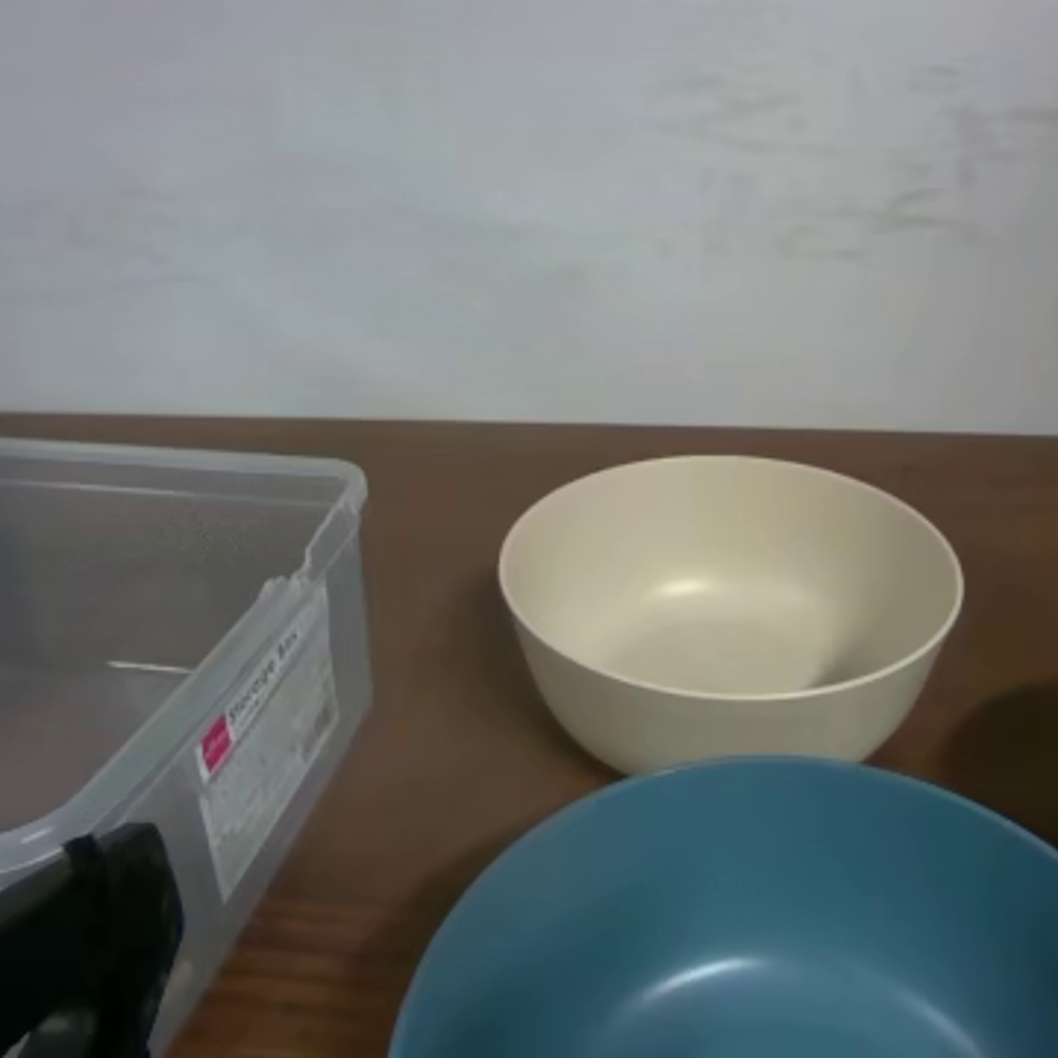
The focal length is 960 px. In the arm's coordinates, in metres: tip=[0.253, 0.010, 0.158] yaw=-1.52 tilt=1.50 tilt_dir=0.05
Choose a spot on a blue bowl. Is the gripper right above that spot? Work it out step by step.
Blue bowl: at (777, 912)
Spot straight below the gripper: below the image
Gap right in the image ~ 0.039 m
Gap up in the image ~ 0.113 m
Image right, in the arm's axes = (cos(yaw), sin(yaw)) = (cos(-1.52), sin(-1.52)) = (0.051, -0.999)
Image up, in the arm's axes = (-sin(yaw), cos(yaw)) = (0.999, 0.051)
Move = gap right * image right + gap up * image up = 0.039 * (0.051, -0.999) + 0.113 * (0.999, 0.051) = (0.115, -0.033) m
Target = tip + move = (0.253, 0.010) + (0.115, -0.033) = (0.368, -0.023) m
Distance to move = sqrt(0.115**2 + (-0.033)**2) = 0.120 m
Lined up (within 0.02 m)? 0.120 >= 0.02, so no
